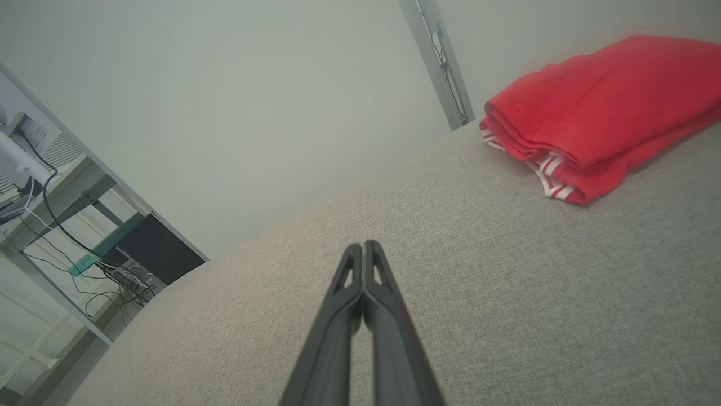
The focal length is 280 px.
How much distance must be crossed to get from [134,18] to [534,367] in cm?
97.8

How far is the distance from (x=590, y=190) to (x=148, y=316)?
758 millimetres

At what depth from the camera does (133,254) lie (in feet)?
4.408

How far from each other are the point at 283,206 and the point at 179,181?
12.70 inches

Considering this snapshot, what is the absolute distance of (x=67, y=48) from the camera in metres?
0.657

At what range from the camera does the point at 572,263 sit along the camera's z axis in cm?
19.2

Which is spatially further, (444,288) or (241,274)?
(241,274)

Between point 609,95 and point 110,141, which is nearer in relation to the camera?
point 609,95

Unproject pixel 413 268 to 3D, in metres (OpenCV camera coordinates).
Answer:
(0.049, 0.040, 0.260)

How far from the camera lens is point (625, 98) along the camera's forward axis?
232 mm

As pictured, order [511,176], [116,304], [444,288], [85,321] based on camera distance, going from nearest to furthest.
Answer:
[444,288], [511,176], [85,321], [116,304]

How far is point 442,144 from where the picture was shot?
43.8cm

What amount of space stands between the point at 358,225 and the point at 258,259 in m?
0.214

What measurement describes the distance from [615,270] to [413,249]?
153mm

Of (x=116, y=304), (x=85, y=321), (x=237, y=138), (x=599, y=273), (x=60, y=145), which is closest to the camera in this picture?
(x=599, y=273)

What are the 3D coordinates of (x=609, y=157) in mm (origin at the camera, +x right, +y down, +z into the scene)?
(200, -56, 217)

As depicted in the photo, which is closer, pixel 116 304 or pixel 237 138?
pixel 237 138

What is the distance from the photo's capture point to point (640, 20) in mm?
588

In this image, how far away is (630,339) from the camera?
5.87 inches

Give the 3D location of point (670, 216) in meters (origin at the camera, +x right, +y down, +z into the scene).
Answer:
(0.210, -0.007, 0.179)

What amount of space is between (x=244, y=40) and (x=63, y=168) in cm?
88.7

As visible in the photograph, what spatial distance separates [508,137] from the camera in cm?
29.3

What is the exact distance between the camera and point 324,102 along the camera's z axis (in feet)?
2.370
